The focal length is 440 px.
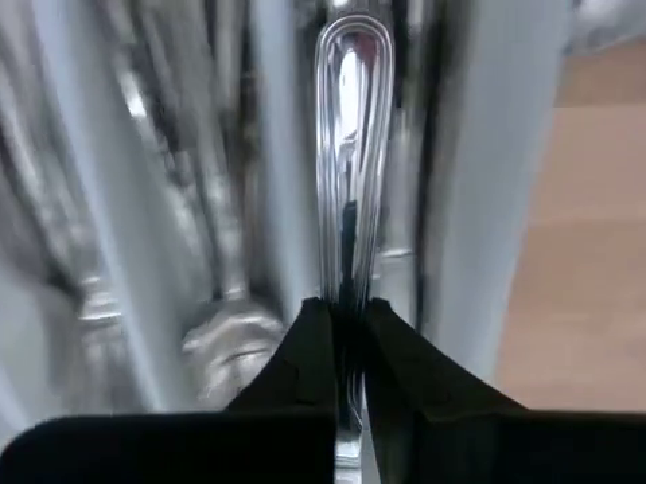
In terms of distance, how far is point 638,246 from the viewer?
0.600ft

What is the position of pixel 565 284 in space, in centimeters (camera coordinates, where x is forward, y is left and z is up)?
(19.3, -10.4, -1.8)

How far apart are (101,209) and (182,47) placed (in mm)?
56

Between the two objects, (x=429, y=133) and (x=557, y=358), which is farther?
(x=557, y=358)

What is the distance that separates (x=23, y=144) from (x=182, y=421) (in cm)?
14.7

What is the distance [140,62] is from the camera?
127 millimetres

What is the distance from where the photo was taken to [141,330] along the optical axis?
15.5 cm

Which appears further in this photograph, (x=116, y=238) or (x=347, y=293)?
(x=116, y=238)

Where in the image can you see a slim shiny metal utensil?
(350, 160)

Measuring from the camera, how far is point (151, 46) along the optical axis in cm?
12.5

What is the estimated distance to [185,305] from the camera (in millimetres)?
165

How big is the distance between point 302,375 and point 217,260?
0.101 metres

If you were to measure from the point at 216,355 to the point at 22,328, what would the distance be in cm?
7.9

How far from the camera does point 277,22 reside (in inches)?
4.54

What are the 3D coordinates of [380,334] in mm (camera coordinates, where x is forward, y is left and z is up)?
(86, -11, -18)

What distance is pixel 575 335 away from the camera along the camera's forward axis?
0.688 feet

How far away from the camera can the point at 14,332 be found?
163mm

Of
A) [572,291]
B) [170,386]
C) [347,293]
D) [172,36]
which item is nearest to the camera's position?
[347,293]
